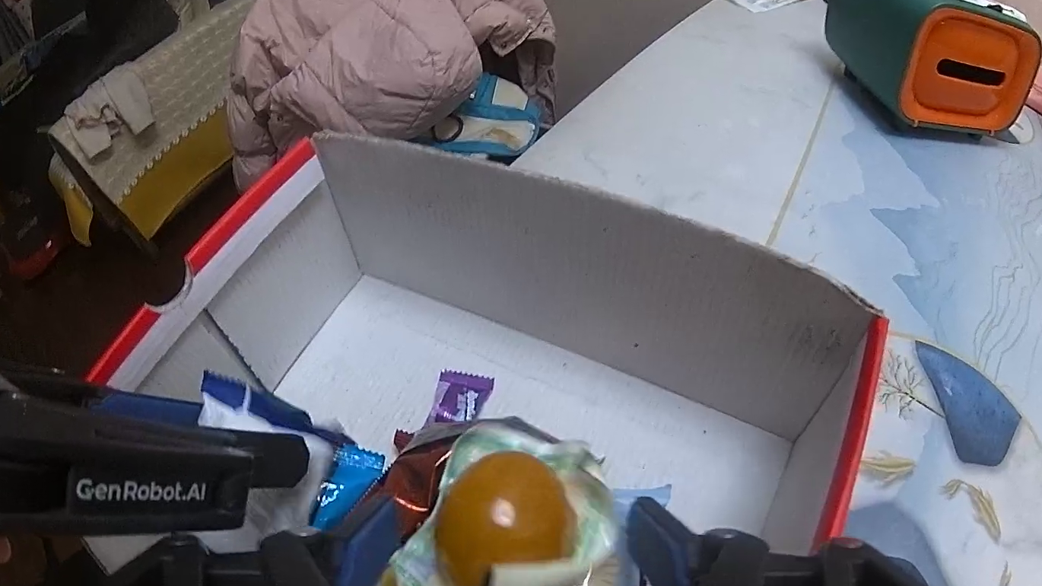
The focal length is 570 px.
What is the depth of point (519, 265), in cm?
26.7
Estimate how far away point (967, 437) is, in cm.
24.9
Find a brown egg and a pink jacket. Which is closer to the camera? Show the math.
Brown egg: at (504, 510), depth: about 13.0 cm
Pink jacket: at (369, 39), depth: about 71.4 cm
Depths: 13.0 < 71.4
Closer: brown egg
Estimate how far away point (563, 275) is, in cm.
25.7
